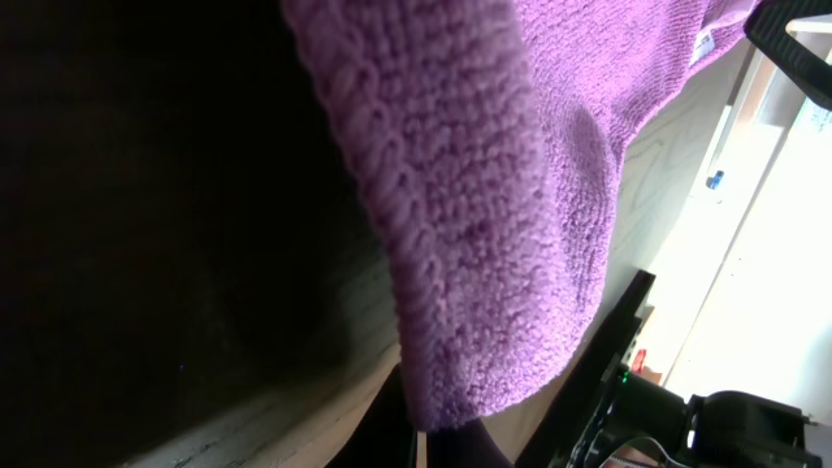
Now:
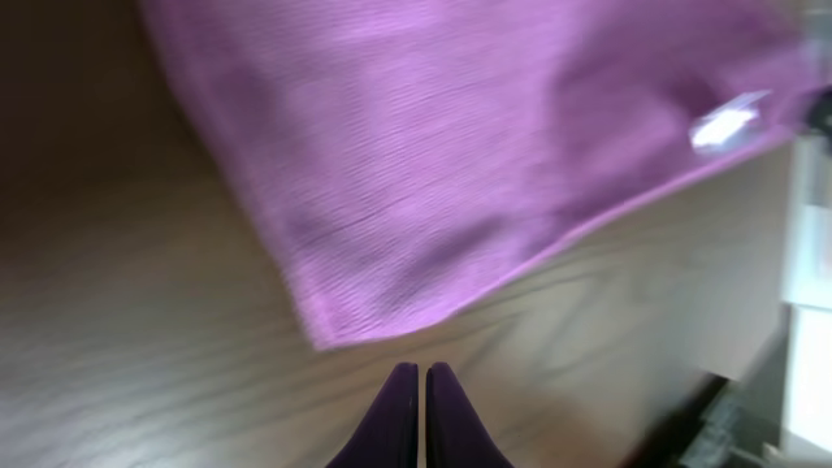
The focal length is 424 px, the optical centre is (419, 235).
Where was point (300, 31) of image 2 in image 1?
out of view
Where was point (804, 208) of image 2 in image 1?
[724, 107]
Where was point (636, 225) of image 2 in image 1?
[658, 122]
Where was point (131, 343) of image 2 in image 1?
out of view
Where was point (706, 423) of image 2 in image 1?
[638, 320]
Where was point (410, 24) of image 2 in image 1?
out of view
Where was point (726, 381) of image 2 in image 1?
[649, 276]
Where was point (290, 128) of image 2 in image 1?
out of view
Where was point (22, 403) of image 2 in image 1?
out of view
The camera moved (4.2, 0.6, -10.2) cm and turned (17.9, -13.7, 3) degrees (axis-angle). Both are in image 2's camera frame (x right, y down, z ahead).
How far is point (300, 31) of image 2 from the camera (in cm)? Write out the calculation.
In image 1: out of view, so can't triangulate
Depth ~ 15.5 cm
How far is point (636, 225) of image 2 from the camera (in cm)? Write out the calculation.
In image 1: (658, 122)
Lens distortion: small
Corrected for the turn = (658, 122) rotated by (-17.9, 13.7, -3) degrees = (797, 233)
Shift in x = 797 - 636 = 161 px
Pixels from centre = 797 - 419 = 378 px
Depth = (focal length * move right - pixels from centre * move ahead) / shift = (424 * 4.2 - 378 * (-10.2)) / 161 = (1780.8 - (-3855.6)) / 161 = 5636.4 / 161 = 35.0 cm
